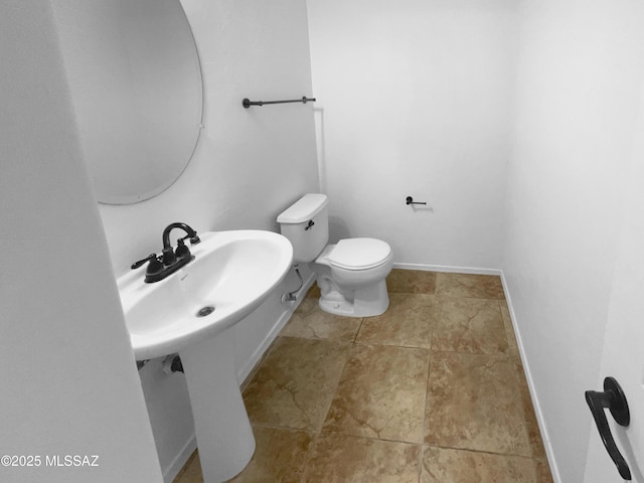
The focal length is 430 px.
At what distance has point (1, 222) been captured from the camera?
0.37 m

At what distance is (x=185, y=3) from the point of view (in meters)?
1.65

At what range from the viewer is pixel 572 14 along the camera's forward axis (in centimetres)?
139

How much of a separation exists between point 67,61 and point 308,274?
7.03ft

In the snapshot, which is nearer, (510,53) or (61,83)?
(61,83)

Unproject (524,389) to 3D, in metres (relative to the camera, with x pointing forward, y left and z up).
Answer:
(2.00, -0.95, -0.70)

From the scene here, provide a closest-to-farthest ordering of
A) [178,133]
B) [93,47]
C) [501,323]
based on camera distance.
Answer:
[93,47] → [178,133] → [501,323]

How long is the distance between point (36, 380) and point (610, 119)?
49.4 inches

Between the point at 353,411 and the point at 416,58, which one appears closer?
the point at 353,411

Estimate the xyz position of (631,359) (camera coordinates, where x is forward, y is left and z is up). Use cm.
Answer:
(60, -43, -17)

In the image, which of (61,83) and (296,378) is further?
(296,378)

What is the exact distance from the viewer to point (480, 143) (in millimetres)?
2844

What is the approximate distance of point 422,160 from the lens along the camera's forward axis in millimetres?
2994

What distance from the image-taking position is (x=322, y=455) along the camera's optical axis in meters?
1.73

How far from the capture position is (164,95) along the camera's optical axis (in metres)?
1.59

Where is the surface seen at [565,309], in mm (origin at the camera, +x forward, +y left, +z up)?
(1402, -801, -224)

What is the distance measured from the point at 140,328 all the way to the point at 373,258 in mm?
1549

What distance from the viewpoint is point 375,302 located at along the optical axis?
2.71 meters

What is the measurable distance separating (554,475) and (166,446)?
1.43 meters

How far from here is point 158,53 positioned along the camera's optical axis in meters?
1.56

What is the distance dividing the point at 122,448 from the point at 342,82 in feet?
9.22

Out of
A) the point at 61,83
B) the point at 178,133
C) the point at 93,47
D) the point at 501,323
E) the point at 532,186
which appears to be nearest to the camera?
the point at 61,83

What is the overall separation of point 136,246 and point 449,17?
2339 mm
